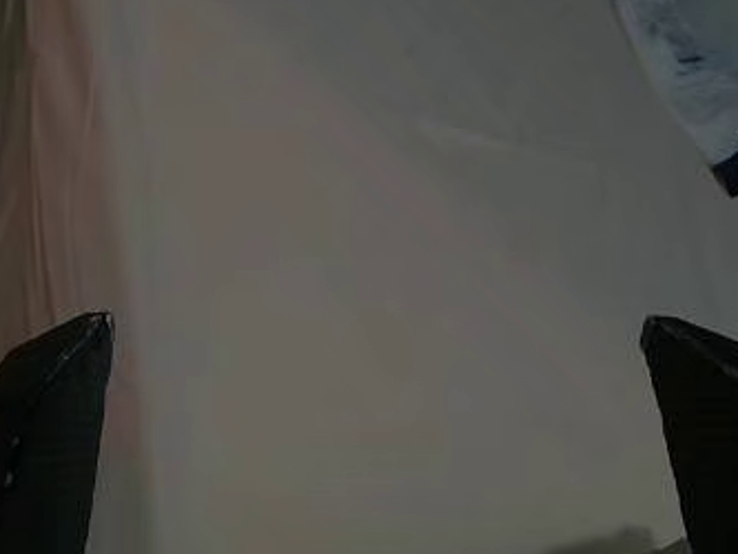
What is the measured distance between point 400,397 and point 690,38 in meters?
0.753

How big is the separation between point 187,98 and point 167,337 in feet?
0.542

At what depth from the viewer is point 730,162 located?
3.261 feet

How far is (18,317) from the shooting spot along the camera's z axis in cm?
48.0

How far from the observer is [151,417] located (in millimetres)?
423

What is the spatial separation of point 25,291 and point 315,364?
0.163m

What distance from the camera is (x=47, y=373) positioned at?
3.58 inches

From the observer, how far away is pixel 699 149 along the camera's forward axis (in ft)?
3.255

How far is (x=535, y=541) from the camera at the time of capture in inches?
21.16

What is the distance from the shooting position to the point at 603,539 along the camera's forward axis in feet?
1.897

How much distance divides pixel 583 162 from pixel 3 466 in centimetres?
79.0

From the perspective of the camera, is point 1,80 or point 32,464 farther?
point 1,80

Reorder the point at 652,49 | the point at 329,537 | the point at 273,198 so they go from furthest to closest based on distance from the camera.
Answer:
the point at 652,49 > the point at 273,198 > the point at 329,537

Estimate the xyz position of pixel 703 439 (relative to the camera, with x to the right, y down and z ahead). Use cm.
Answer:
(3.6, 1.8, 10.2)

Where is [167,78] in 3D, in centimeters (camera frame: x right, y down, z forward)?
(-12.2, -12.0, 53.6)

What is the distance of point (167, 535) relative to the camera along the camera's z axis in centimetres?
40.0

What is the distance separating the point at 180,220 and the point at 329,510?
0.564 feet

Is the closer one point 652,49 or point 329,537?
point 329,537

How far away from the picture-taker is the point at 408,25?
76.5cm

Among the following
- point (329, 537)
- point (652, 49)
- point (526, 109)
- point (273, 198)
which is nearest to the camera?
point (329, 537)

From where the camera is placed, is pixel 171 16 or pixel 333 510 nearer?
pixel 333 510

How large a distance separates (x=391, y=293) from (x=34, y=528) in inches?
19.07

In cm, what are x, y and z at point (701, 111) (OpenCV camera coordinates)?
(36.5, -18.3, 101.4)
